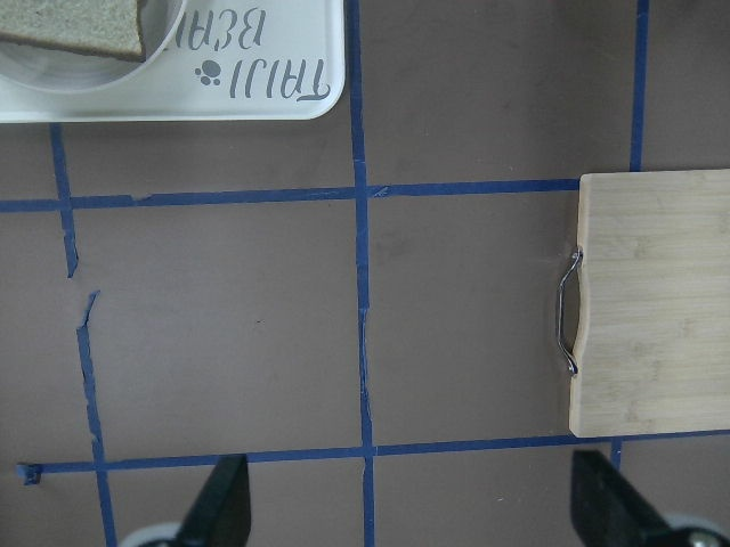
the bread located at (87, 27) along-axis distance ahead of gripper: 23.5 cm
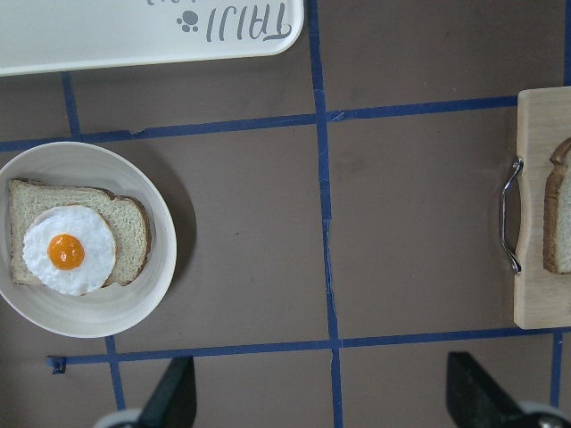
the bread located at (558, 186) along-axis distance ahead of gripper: 23.1 cm
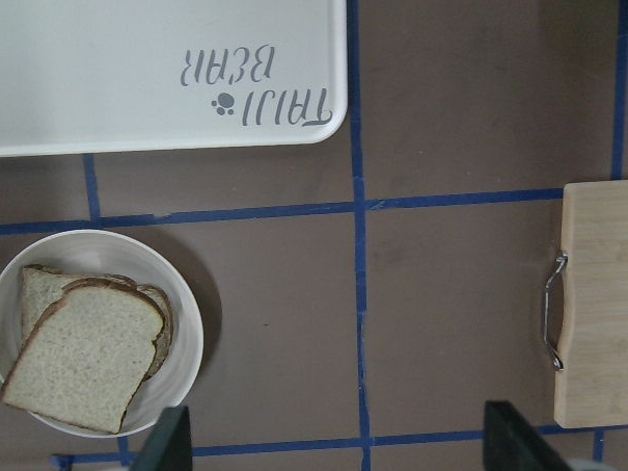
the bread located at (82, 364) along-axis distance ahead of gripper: 25.6 cm
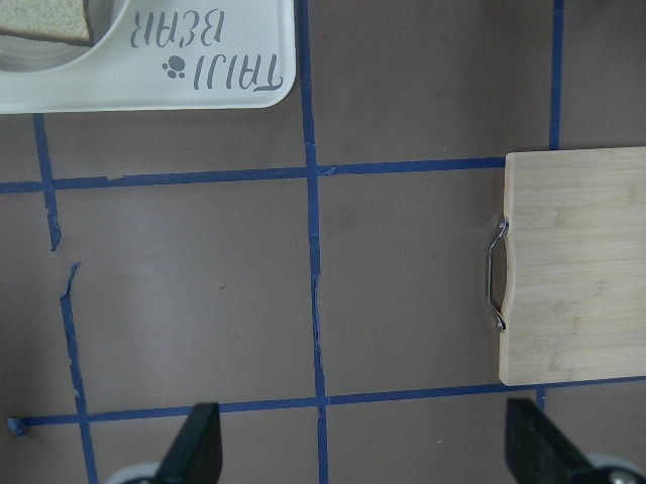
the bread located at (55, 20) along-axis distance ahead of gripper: 22.4 cm
